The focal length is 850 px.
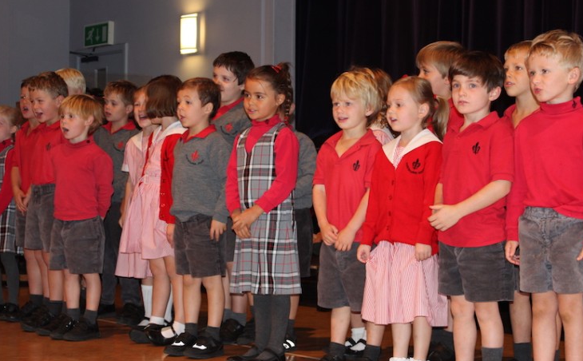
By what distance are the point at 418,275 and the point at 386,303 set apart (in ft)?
0.52

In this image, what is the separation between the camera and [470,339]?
304 cm

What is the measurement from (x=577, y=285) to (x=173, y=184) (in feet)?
6.06

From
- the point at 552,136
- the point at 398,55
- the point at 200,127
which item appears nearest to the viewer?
the point at 552,136

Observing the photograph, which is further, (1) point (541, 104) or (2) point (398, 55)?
(2) point (398, 55)

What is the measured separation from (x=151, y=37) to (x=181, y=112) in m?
5.03

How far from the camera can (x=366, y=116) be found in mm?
3511

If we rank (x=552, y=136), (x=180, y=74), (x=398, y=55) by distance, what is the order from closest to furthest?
(x=552, y=136) < (x=398, y=55) < (x=180, y=74)

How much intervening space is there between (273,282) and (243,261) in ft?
0.55

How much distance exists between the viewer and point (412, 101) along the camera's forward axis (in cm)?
324

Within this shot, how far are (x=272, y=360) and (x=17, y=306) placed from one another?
6.86 feet

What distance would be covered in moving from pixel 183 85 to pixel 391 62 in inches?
107

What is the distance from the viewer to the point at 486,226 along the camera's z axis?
300 centimetres

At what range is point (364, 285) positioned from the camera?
3361 mm

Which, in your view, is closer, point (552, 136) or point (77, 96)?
point (552, 136)

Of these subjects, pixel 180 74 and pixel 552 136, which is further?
pixel 180 74

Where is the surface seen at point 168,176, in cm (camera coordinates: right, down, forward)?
(-59, -2, 409)

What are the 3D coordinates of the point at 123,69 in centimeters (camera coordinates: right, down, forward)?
(-178, -117, 901)

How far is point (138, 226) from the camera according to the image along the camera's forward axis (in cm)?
432

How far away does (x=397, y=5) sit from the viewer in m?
6.36

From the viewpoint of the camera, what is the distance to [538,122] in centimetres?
295

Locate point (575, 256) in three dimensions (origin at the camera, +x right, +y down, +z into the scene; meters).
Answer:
(0.93, 0.25, 2.81)

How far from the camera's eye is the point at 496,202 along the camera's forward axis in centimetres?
301
